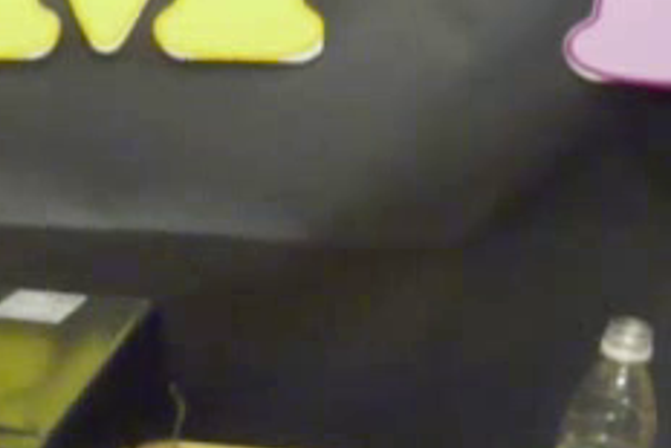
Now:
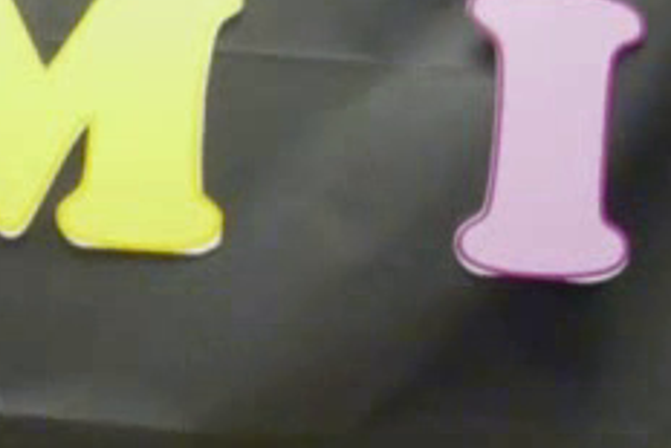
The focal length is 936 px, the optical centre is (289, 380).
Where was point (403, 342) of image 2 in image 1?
[516, 150]
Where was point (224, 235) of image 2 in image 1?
[326, 43]
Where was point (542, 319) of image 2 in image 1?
[655, 136]
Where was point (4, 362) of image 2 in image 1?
[100, 179]
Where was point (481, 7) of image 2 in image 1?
out of view
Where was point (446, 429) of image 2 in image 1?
[563, 246]
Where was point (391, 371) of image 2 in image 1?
[504, 184]
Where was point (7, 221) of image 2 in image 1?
[103, 36]
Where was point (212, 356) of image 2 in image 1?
[319, 166]
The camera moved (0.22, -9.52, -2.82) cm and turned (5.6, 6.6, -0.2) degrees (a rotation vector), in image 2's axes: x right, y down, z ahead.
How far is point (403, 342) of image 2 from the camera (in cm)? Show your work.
Same point in image 1: (516, 150)
Lens distortion: too large to triangulate
Depth ~ 75.7 cm
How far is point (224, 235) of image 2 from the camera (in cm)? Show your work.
Same point in image 1: (326, 43)
Lens distortion: too large to triangulate
Depth ~ 74.2 cm
